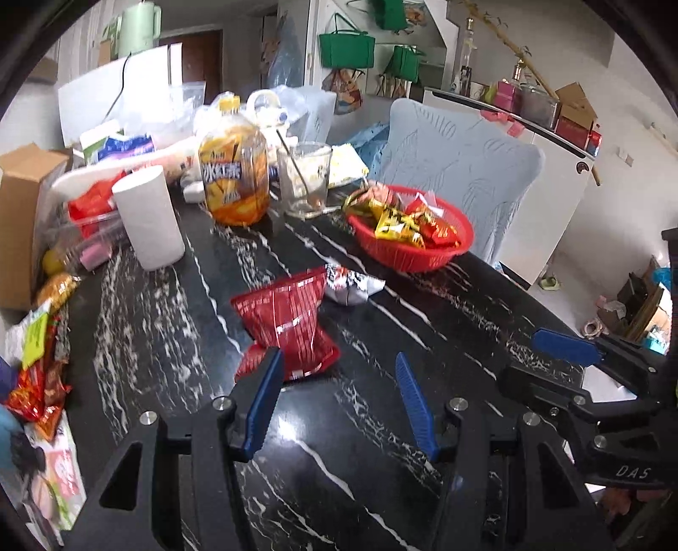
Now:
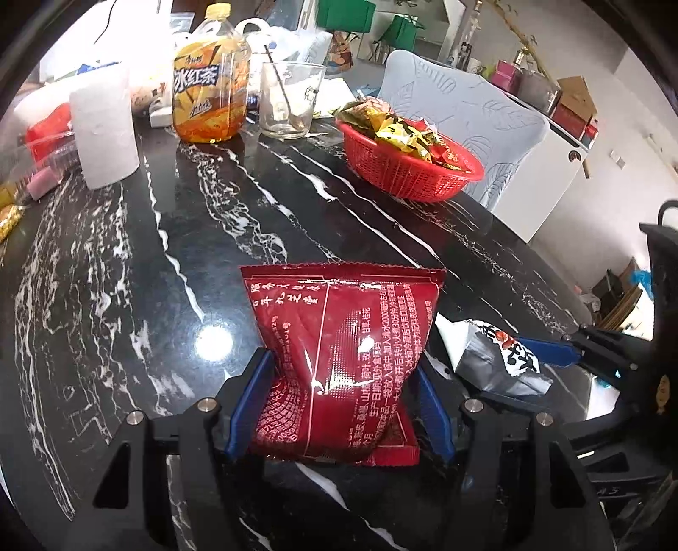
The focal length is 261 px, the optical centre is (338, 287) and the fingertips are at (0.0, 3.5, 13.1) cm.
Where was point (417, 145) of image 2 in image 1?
[410, 232]
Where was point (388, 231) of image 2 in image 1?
[391, 305]
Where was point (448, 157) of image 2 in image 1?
[438, 235]
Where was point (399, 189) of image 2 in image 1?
[400, 266]
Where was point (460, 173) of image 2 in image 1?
[449, 249]
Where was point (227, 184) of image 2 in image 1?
[264, 272]
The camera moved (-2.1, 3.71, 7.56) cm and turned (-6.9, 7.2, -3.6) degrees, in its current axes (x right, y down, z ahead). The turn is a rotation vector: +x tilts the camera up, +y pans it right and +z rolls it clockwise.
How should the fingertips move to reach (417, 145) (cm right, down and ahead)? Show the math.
Match in image 1: (410, 232)
Lens distortion: too large to triangulate
Depth ~ 19.8 cm
Right of the camera ~ 7.0 cm
Down from the camera ~ -12.5 cm
From the fingertips = (right, down, depth) - fingertips = (7.0, -12.5, 19.8) - (0.0, 3.5, 13.1) = (7.0, -16.0, 6.7) cm
Between the fingers? no
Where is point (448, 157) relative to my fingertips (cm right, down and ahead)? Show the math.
Match in image 1: (438, 235)
Lens distortion: too large to triangulate
Depth ~ 21.3 cm
Right of the camera ~ 10.7 cm
Down from the camera ~ -12.5 cm
From the fingertips = (right, down, depth) - fingertips = (10.7, -12.5, 21.3) - (0.0, 3.5, 13.1) = (10.7, -16.0, 8.2) cm
Between the fingers? no
